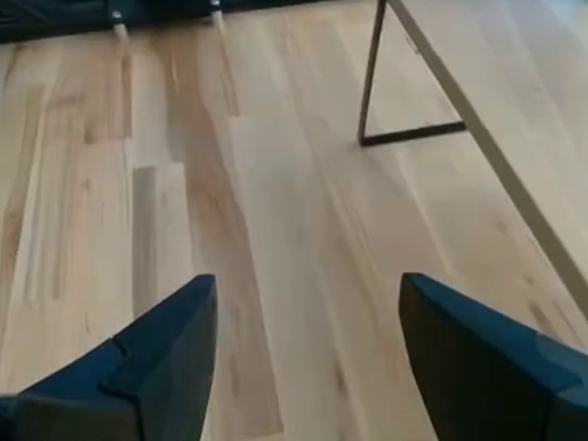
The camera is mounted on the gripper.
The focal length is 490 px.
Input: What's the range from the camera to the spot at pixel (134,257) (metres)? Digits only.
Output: 0.362
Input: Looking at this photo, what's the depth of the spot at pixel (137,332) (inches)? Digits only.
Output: 3.0
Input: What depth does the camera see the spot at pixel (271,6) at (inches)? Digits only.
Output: 22.0
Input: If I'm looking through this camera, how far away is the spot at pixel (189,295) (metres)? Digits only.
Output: 0.092
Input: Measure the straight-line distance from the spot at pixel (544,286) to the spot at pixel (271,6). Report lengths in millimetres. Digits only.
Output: 411
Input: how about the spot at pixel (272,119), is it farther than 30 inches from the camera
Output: no
